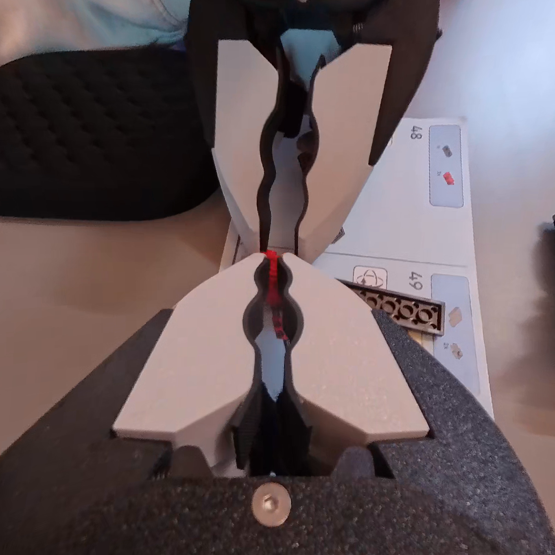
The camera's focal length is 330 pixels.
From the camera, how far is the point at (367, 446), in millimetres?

63 millimetres

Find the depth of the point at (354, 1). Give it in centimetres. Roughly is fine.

11 centimetres

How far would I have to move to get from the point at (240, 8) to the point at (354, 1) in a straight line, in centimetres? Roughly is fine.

4 centimetres

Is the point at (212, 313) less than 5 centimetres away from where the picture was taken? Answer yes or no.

no

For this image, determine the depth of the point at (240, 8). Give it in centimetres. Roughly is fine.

13 centimetres

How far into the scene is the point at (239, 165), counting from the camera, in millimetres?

142 millimetres

